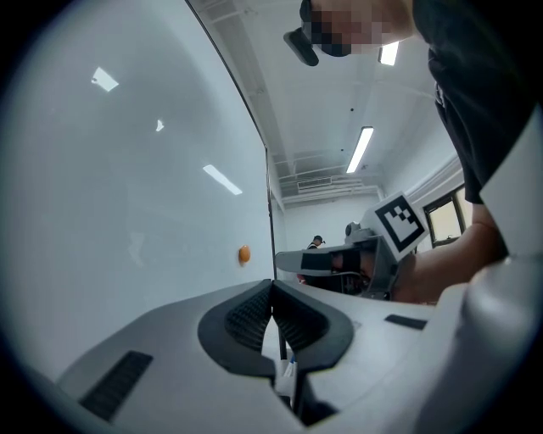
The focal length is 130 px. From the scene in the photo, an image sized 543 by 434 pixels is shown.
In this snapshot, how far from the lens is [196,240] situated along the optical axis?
0.418ft

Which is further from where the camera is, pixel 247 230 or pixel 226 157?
pixel 247 230

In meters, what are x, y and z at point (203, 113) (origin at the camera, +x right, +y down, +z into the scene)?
(-0.102, -0.158, 0.148)

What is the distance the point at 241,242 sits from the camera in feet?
0.74

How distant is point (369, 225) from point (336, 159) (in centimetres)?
355.3

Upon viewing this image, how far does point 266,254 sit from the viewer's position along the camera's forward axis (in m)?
0.36

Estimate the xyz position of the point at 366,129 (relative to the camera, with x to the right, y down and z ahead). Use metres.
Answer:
(1.456, -1.333, 1.436)

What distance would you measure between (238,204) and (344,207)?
3945 millimetres

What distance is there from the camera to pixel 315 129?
2.15 metres

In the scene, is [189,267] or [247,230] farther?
[247,230]

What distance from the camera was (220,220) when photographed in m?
0.17

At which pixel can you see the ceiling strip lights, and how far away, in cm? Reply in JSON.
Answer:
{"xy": [361, 149], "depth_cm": 183.0}

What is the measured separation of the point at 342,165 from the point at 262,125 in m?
2.20

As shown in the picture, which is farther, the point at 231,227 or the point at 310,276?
the point at 231,227

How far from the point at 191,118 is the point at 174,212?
0.13 m

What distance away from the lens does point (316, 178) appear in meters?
3.24

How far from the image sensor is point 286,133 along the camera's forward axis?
2237 mm

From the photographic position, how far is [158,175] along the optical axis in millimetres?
89
